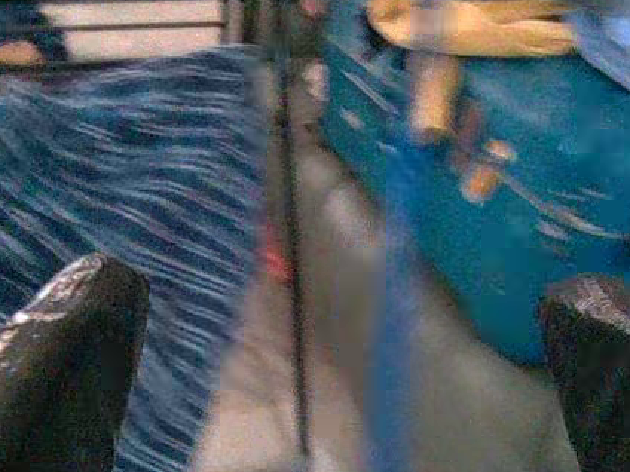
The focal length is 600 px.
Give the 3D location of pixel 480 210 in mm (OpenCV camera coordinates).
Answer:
(141, -21, 514)

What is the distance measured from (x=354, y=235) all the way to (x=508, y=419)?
33.9 cm

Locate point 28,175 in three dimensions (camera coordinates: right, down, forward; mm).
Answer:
(-124, -26, 255)

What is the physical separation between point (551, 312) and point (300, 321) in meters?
0.76

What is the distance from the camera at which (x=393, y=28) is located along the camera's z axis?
23.92 inches

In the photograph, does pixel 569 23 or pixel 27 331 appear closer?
pixel 27 331

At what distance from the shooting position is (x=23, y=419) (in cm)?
6.0

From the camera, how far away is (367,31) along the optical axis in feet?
2.15

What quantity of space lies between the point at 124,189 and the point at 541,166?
1.030 feet

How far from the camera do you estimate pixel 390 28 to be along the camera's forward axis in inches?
23.99

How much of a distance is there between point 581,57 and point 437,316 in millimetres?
272

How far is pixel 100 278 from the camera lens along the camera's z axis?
8.6 cm

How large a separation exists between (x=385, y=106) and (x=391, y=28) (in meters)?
0.08

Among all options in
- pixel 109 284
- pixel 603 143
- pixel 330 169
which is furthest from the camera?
pixel 330 169

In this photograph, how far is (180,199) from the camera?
28.6 cm

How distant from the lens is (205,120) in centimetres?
28.8

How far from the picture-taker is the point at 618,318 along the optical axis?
0.266 ft

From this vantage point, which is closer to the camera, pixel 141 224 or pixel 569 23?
pixel 141 224

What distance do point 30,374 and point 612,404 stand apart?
0.07m

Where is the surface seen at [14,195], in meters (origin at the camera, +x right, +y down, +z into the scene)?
(-0.129, -0.017, 0.251)

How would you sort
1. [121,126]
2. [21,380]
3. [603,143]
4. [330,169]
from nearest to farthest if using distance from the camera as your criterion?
1. [21,380]
2. [121,126]
3. [603,143]
4. [330,169]

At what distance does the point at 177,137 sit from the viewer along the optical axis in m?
0.28

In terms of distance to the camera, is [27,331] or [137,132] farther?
[137,132]
